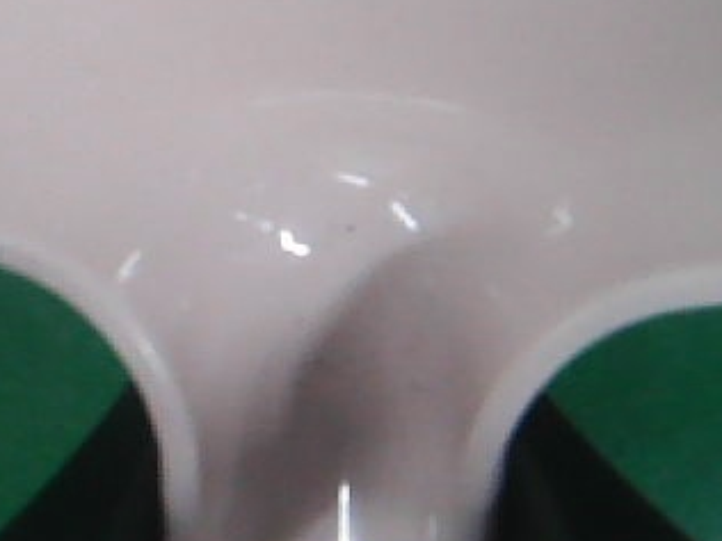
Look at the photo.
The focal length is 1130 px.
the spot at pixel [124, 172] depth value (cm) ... 11
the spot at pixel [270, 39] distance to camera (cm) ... 12
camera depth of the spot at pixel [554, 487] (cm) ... 9
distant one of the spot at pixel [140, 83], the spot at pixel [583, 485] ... spot at pixel [140, 83]
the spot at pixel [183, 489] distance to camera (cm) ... 12
